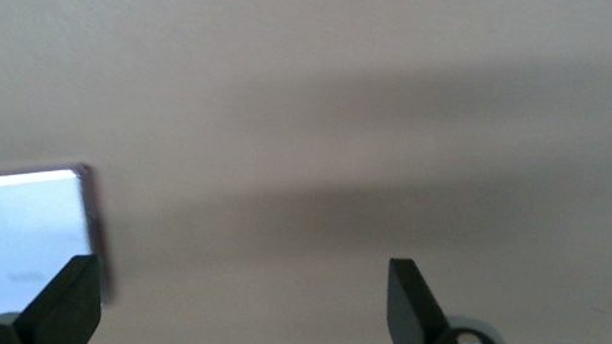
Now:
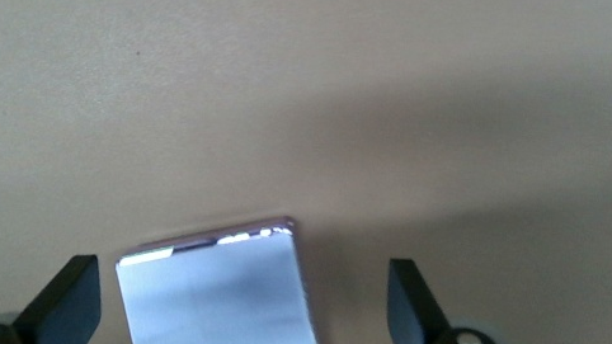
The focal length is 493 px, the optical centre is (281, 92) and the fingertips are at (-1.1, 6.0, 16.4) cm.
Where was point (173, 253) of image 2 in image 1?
out of view
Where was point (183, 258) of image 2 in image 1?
out of view
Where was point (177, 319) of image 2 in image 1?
out of view
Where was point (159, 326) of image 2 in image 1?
out of view
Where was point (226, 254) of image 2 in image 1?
[28, 190]
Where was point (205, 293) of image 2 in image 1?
[11, 218]
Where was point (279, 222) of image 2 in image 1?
[71, 166]
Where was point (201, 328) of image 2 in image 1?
[6, 241]
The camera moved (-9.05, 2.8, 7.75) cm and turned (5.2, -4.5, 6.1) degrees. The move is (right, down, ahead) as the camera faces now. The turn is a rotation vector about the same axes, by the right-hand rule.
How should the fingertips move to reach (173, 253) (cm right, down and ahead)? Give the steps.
Same point in image 1: out of view, so can't triangulate
Depth ≈ 20.4 cm
Right of the camera = (x − centre x) × depth ÷ focal length = (173 − 281) × 20.4 ÷ 493 = -4.5 cm
Down from the camera = (y − centre y) × depth ÷ focal length = (253 − 92) × 20.4 ÷ 493 = 6.7 cm
Offset = (right, down, depth) − fingertips = (-4.5, 6.7, 20.4) − (-1.1, 6.0, 16.4) = (-3.4, 0.7, 4.0) cm
Would the fingertips close on that exact spot? no
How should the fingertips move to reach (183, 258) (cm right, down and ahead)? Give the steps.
Same point in image 1: out of view, so can't triangulate
Depth ≈ 20.2 cm
Right of the camera = (x − centre x) × depth ÷ focal length = (183 − 281) × 20.2 ÷ 493 = -4.0 cm
Down from the camera = (y − centre y) × depth ÷ focal length = (258 − 92) × 20.2 ÷ 493 = 6.8 cm
Offset = (right, down, depth) − fingertips = (-4.0, 6.8, 20.2) − (-1.1, 6.0, 16.4) = (-2.9, 0.8, 3.8) cm
Would the fingertips close on that exact spot? no
